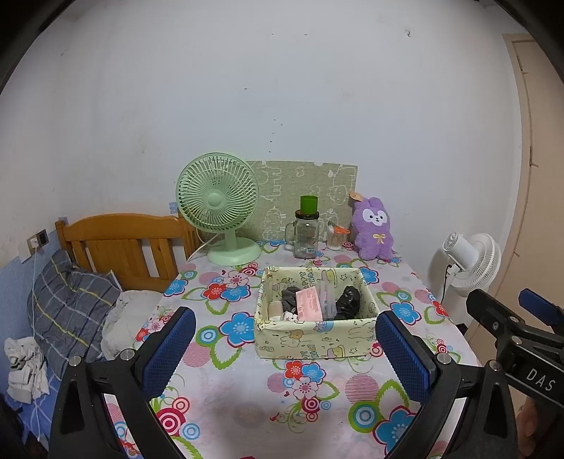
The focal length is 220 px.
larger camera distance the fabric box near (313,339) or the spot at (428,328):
the spot at (428,328)
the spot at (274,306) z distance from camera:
389 mm
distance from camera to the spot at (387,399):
249 mm
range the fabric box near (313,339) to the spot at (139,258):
839 mm
